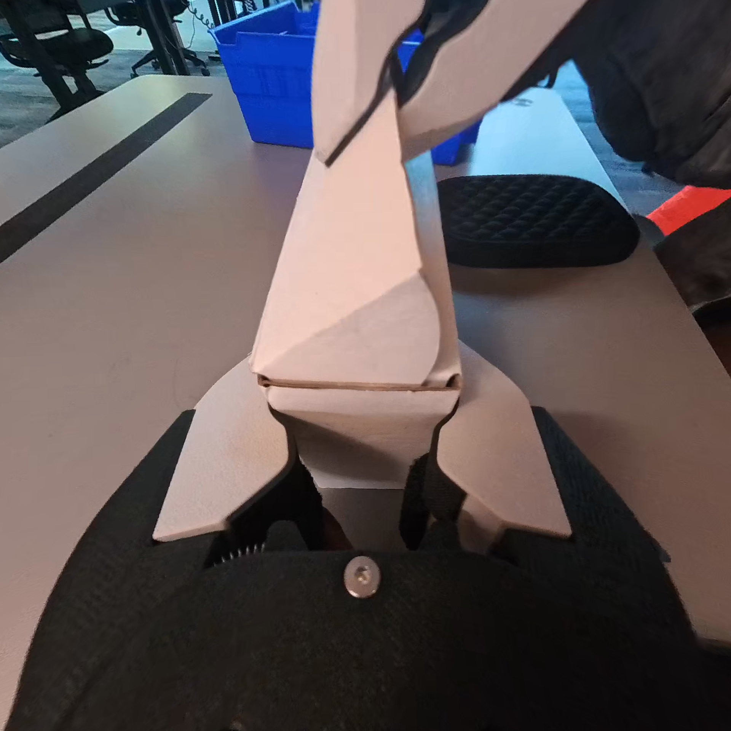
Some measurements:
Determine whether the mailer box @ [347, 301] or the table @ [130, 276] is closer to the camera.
mailer box
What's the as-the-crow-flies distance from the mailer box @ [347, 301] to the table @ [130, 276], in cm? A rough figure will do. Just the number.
27
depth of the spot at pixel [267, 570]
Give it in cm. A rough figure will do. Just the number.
5
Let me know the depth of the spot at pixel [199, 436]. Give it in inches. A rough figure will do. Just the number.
3
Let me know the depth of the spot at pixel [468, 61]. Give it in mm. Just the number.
88
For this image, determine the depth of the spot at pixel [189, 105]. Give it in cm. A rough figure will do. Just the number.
49
